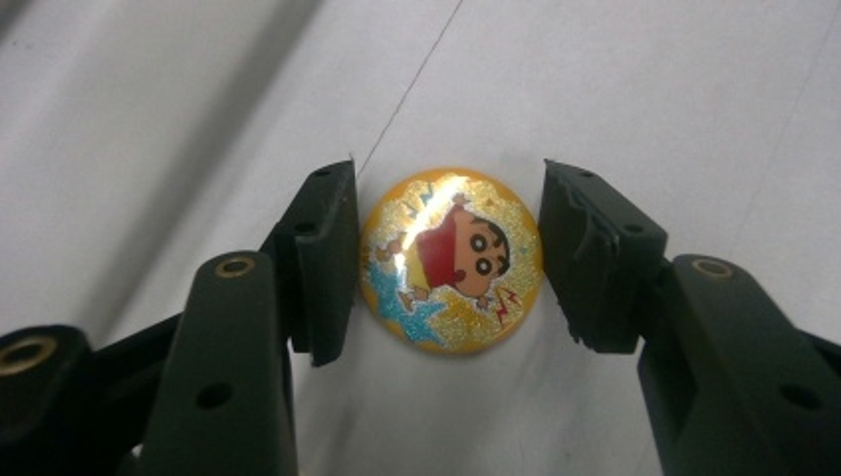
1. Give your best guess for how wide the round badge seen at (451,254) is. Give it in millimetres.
Roughly 39 mm.
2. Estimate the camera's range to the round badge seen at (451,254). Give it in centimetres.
The depth is 9.1 cm.
